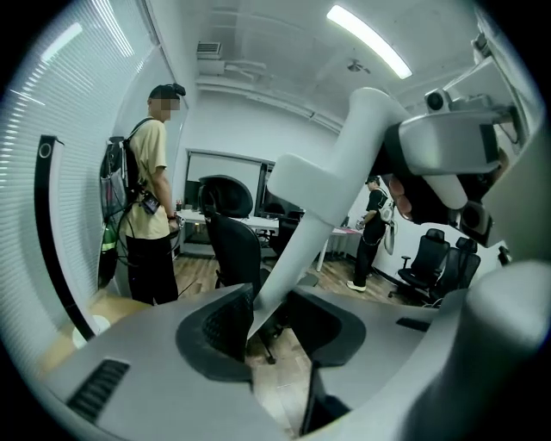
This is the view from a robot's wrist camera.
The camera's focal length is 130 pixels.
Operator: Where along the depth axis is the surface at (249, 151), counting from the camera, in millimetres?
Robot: Its depth is about 2053 millimetres.
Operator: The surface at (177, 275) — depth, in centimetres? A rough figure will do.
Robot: Roughly 139 centimetres.
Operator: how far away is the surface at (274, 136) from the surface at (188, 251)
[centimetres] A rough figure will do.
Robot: My estimate is 253 centimetres.
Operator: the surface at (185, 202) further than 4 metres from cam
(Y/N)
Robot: N
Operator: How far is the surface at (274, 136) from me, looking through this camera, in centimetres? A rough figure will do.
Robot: 210 centimetres, roughly.
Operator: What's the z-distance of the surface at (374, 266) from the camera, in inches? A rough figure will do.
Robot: The camera is 85 inches from the surface at (374, 266).
